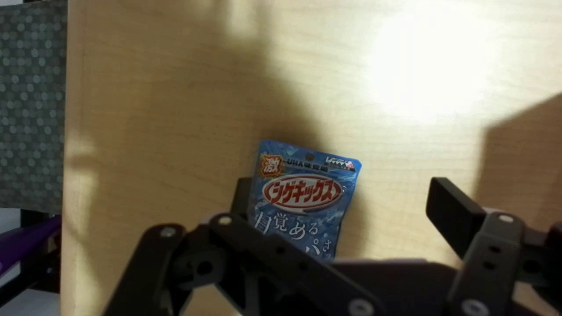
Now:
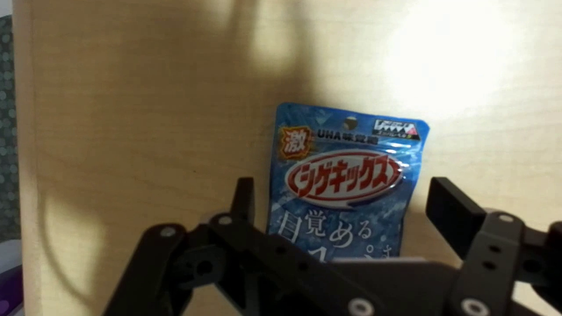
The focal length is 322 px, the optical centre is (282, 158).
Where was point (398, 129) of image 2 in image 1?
[341, 163]
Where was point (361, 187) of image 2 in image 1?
[313, 199]
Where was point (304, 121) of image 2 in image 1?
[278, 152]
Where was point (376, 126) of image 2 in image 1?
[327, 160]
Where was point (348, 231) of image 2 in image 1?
[302, 229]
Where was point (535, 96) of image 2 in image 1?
[433, 149]
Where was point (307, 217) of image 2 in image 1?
[275, 217]
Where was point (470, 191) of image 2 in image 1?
[386, 207]
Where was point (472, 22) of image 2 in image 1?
[397, 96]
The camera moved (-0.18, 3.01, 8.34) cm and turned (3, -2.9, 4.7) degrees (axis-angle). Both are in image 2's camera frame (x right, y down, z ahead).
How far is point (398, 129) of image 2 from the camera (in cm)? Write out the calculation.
Same point in image 1: (341, 163)
Lens distortion: small
Corrected for the turn = (341, 163) rotated by (-3, 2.9, -4.7) degrees = (359, 174)
Parallax in y = 174 − 129 = 45 px
Pixels from centre = 174 − 158 = 16 px
Depth = (focal length × move down − pixels from centre × move ahead) / parallax = (322 × 3.01 − 16 × 8.34) / 45 = (969.22 − 133.44) / 45 = 835.78 / 45 = 18.6 cm
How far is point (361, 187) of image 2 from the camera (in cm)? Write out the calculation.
Same point in image 1: (313, 199)
Lens distortion: small
Corrected for the turn = (313, 199) rotated by (-3, 2.9, -4.7) degrees = (334, 213)
Parallax in x = 334 − 361 = -27 px
Pixels from centre = 334 − 282 = 52 px
Depth = (focal length × move right − pixels from centre × move ahead) / parallax = (322 × (-0.18) − 52 × 8.34) / (-27) = (-57.96 − 433.68) / (-27) = -491.64 / (-27) = 18.2 cm
